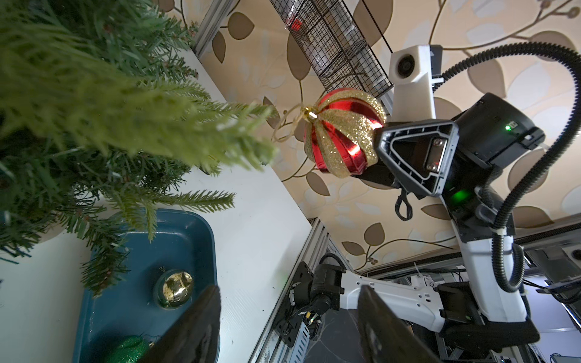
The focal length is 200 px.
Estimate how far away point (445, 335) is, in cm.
35.5
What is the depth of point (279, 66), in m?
0.643
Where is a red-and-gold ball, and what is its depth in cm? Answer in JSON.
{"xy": [346, 115], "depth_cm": 16.5}
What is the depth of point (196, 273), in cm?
37.8
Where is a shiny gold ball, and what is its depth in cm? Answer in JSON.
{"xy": [174, 285], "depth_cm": 31.7}
